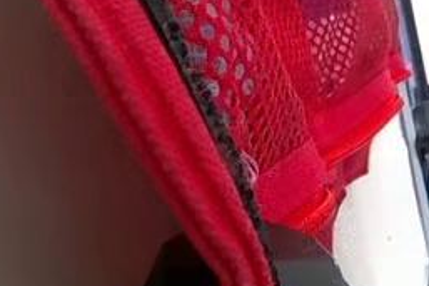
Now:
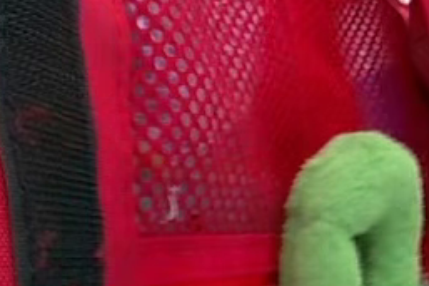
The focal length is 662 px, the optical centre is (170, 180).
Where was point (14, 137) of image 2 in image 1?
moved
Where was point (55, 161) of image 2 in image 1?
moved
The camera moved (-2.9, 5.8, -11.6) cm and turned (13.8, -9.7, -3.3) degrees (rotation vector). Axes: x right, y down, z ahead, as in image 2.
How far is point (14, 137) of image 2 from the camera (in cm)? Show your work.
In image 1: it moved, so can't triangulate
Depth ≈ 8.9 cm
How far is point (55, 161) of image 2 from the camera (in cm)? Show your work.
In image 1: it moved, so can't triangulate
Depth ≈ 9.3 cm
